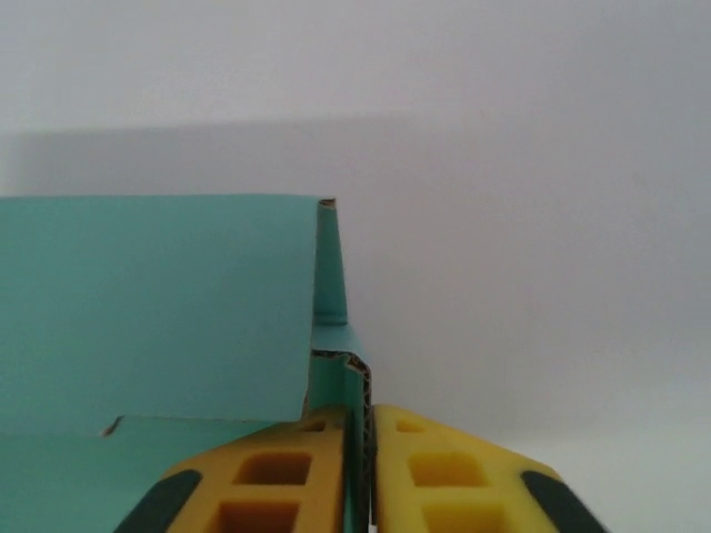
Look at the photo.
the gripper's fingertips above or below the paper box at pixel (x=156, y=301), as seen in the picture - below
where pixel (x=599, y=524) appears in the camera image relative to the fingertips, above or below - below
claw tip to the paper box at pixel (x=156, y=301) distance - 2.0in
